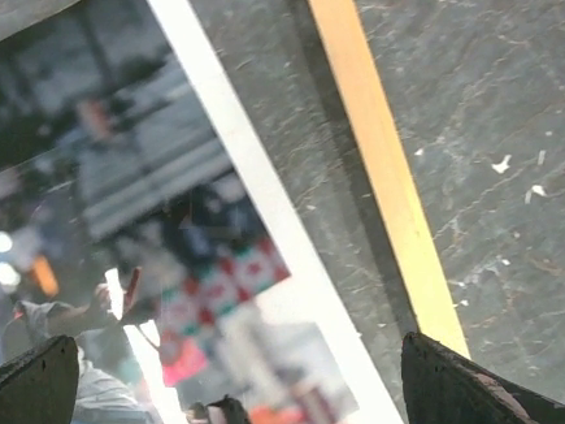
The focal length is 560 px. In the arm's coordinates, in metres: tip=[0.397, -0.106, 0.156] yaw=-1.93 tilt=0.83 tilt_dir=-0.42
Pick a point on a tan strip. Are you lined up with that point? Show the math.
Tan strip: at (435, 312)
Spot straight below the gripper: (220, 296)
Gap right in the image ≈ 0.114 m
Gap up in the image ≈ -0.011 m
Image right, in the arm's axes = (cos(yaw), sin(yaw)) = (cos(-1.93), sin(-1.93)) = (-0.352, -0.936)
Image up, in the arm's axes = (-sin(yaw), cos(yaw)) = (0.936, -0.352)
Move = gap right * image right + gap up * image up = 0.114 * (-0.352, -0.936) + (-0.011) * (0.936, -0.352) = (-0.050, -0.103) m
New position = tip + move = (0.397, -0.106) + (-0.050, -0.103) = (0.347, -0.209) m
Distance to move = sqrt((-0.050)^2 + (-0.103)^2) = 0.114 m
Lined up (within 0.02 m)? 0.114 >= 0.02, so no
